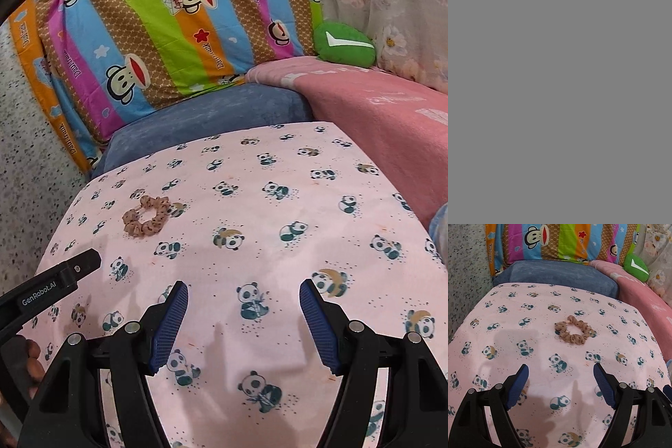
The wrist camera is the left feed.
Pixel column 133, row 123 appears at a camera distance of 786 mm.
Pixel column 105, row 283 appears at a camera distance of 241 mm.
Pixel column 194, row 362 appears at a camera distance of 154 mm.
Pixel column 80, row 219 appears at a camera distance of 385 mm.
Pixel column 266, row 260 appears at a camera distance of 204 mm.
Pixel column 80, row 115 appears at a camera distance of 660 mm.
